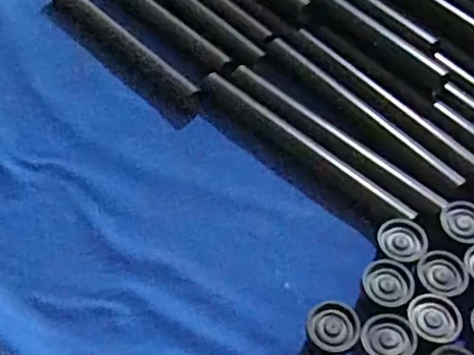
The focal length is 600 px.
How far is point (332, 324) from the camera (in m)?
0.401
